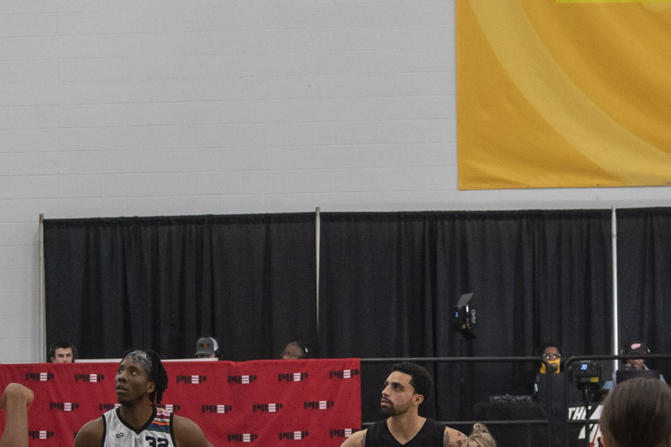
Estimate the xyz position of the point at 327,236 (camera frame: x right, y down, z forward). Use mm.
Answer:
(-84, 135, 30822)

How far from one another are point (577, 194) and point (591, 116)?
0.98 m

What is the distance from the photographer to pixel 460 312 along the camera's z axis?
93.7ft

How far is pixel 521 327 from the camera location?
30903 millimetres

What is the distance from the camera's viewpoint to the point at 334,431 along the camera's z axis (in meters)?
24.3

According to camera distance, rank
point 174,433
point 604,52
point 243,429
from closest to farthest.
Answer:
point 174,433 → point 243,429 → point 604,52

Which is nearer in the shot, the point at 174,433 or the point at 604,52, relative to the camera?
the point at 174,433

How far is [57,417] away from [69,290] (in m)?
6.71

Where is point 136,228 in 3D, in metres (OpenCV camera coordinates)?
(-2.12, 0.05, 31.06)

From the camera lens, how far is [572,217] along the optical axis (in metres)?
30.6

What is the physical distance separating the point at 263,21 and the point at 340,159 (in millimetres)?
1674

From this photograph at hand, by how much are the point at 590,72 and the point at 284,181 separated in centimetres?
352

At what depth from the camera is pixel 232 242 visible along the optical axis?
1218 inches

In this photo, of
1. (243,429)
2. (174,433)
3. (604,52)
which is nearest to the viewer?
(174,433)

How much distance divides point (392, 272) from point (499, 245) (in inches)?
45.8

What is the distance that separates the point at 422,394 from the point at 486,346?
1689cm

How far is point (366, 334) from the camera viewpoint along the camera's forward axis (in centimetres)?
3107

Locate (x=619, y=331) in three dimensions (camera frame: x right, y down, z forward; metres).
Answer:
(3.00, 1.14, 30.87)

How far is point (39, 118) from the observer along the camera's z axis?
31235 millimetres

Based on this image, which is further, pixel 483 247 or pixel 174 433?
pixel 483 247

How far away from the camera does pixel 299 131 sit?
3094cm

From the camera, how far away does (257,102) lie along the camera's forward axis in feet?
102

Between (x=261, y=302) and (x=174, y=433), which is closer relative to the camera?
(x=174, y=433)
